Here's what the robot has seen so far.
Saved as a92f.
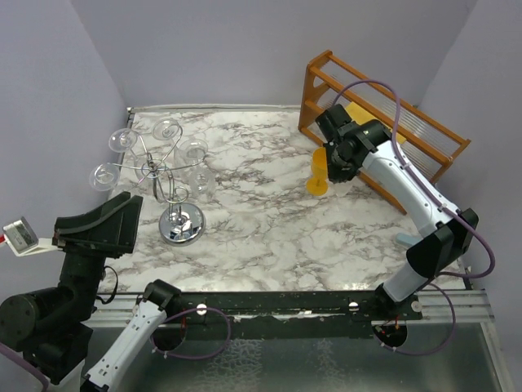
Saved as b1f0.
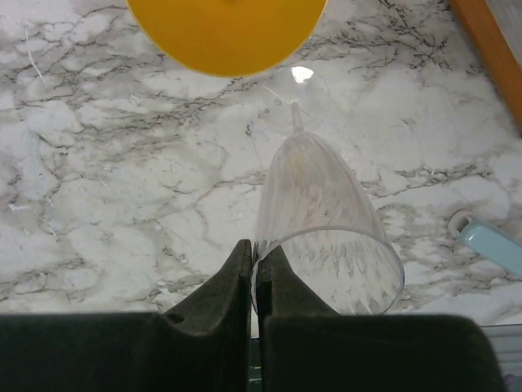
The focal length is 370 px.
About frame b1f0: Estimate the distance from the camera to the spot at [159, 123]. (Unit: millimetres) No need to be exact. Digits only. 323
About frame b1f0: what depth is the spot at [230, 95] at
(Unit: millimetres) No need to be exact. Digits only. 316
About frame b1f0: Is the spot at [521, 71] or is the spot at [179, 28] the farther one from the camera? spot at [521, 71]
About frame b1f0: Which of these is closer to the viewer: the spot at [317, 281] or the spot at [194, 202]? spot at [317, 281]
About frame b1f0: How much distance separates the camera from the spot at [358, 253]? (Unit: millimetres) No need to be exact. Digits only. 153
